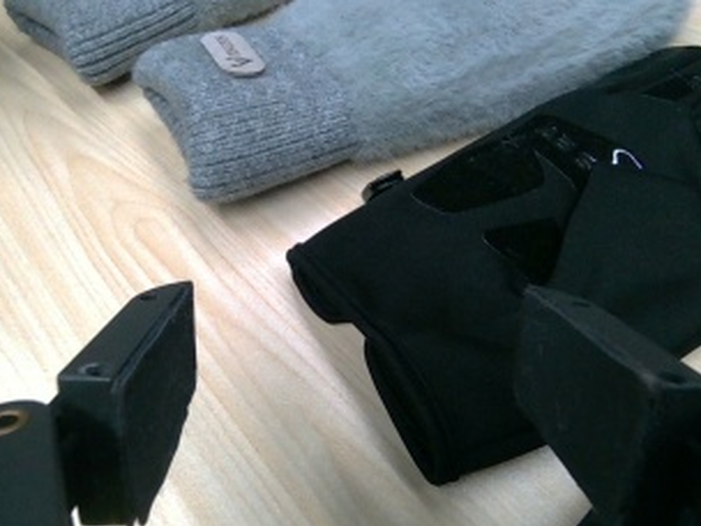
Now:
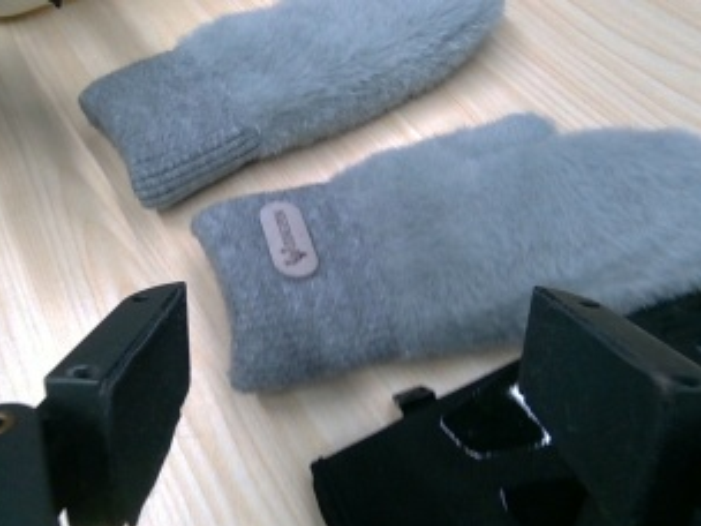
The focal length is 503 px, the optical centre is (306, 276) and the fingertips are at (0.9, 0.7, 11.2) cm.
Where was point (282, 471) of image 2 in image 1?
[259, 278]
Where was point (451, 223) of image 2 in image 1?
[390, 22]
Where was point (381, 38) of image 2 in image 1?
out of view
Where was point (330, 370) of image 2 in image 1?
[291, 161]
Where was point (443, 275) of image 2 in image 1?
[391, 61]
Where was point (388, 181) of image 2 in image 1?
[323, 4]
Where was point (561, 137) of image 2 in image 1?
out of view
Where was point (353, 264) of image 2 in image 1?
[301, 69]
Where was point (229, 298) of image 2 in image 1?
[178, 95]
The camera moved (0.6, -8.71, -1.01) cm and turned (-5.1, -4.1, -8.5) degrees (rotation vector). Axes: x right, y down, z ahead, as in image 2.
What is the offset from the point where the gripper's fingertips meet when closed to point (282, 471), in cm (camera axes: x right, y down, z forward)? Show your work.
In image 1: (259, 278)
Lens distortion: small
With the camera's turn undone = (259, 278) rotated by (5.1, 4.1, 8.5) degrees = (298, 229)
Shift in y = 229 - 471 = -242 px
Pixels from centre = 229 - 276 = -47 px
Depth = (focal length * move down - pixels from centre * move ahead) / shift = (503 * (-8.71) - (-47) * (-1.01)) / (-242) = (-4381.13 - 47.47) / (-242) = -4428.6 / (-242) = 18.3 cm
Right of the camera = (x - centre x) * depth / focal length = (282 - 306) * 18.3 / 503 = -0.9 cm
Down from the camera = (y - centre y) * depth / focal length = (471 - 276) * 18.3 / 503 = 7.1 cm
Offset = (right, down, depth) - fingertips = (-0.9, 7.1, 18.3) - (0.9, 0.7, 11.2) = (-1.8, 6.4, 7.1) cm
Between the fingers? no
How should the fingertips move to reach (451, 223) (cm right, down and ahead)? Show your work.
In image 1: (390, 22)
Lens distortion: small
With the camera's turn undone = (390, 22) rotated by (5.1, 4.1, 8.5) degrees = (476, -23)
Shift in y = -23 - 223 = -246 px
Pixels from centre = -23 - 276 = -299 px
Depth = (focal length * move down - pixels from centre * move ahead) / shift = (503 * (-8.71) - (-299) * (-1.01)) / (-246) = (-4381.13 - 301.99) / (-246) = -4683.12 / (-246) = 19.0 cm
Right of the camera = (x - centre x) * depth / focal length = (451 - 306) * 19.0 / 503 = 5.5 cm
Down from the camera = (y - centre y) * depth / focal length = (223 - 276) * 19.0 / 503 = -2.0 cm
Offset = (right, down, depth) - fingertips = (5.5, -2.0, 19.0) - (0.9, 0.7, 11.2) = (4.6, -2.7, 7.8) cm
Between the fingers? no
